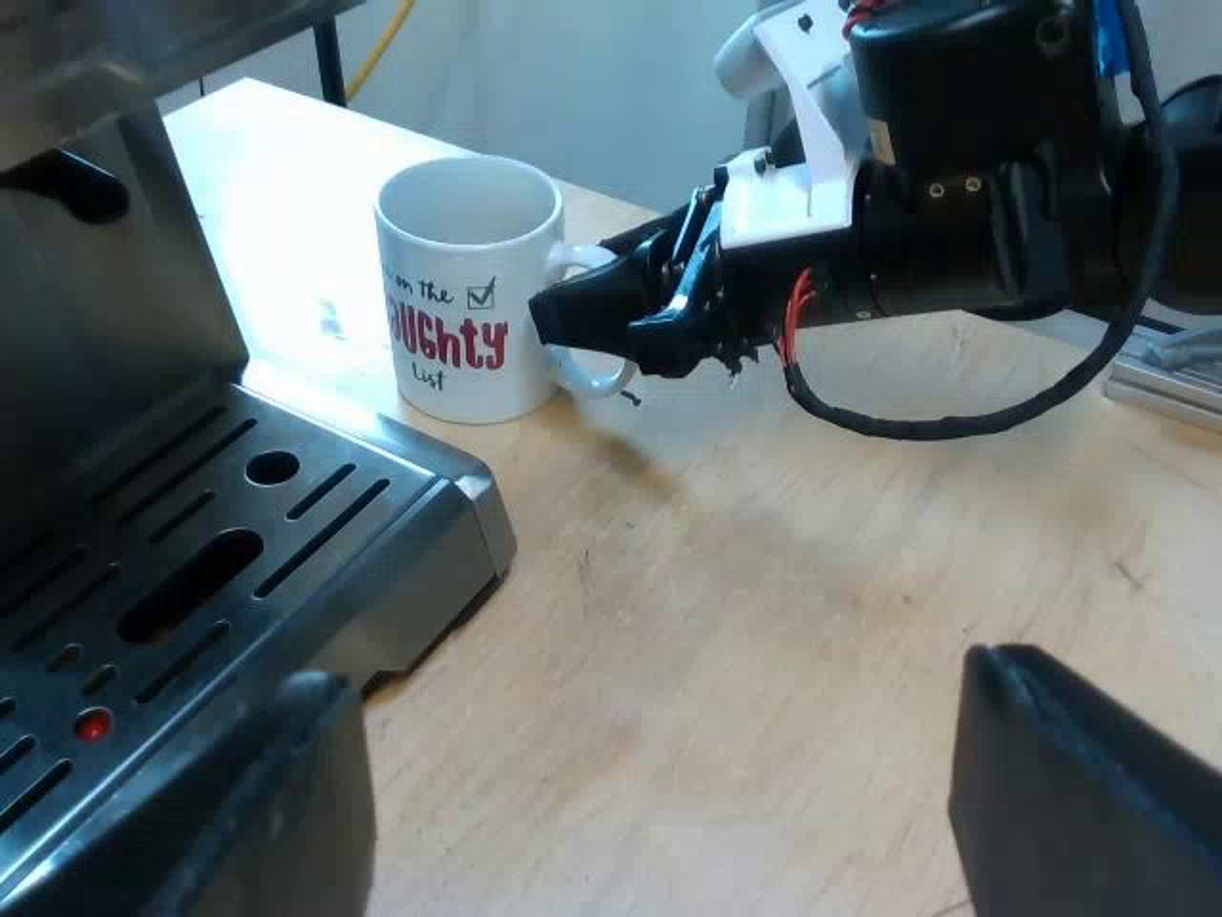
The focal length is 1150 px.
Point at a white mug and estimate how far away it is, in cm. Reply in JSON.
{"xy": [468, 224], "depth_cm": 54.1}
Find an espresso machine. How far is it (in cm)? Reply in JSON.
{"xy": [226, 553], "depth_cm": 39.7}
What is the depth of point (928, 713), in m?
0.42
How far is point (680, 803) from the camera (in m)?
0.39
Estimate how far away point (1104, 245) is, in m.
0.36
